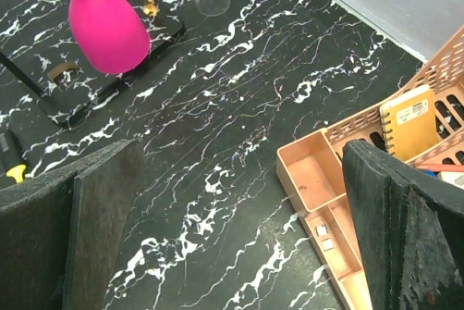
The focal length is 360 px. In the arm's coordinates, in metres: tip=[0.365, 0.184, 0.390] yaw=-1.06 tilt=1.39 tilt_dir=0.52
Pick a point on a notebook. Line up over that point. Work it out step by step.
Notebook: at (409, 124)
Where the gripper would land: (259, 255)
Offset right in the image ≈ 0.203 m
Offset up in the image ≈ 0.153 m
Image right, in the arm's axes = (cos(yaw), sin(yaw)) = (cos(-1.06), sin(-1.06)) = (0.489, -0.872)
Image up, in the arm's axes = (-sin(yaw), cos(yaw)) = (0.872, 0.489)
Move = offset right × image right + offset up × image up = 0.203 × (0.489, -0.872) + 0.153 × (0.872, 0.489) = (0.233, -0.102) m
Goal = tip + move = (0.365, 0.184) + (0.233, -0.102) = (0.598, 0.082) m
Distance to move = √(0.233² + (-0.102)²) = 0.254 m
Already lined up (within 0.02 m)? 0.254 ≥ 0.02, so no
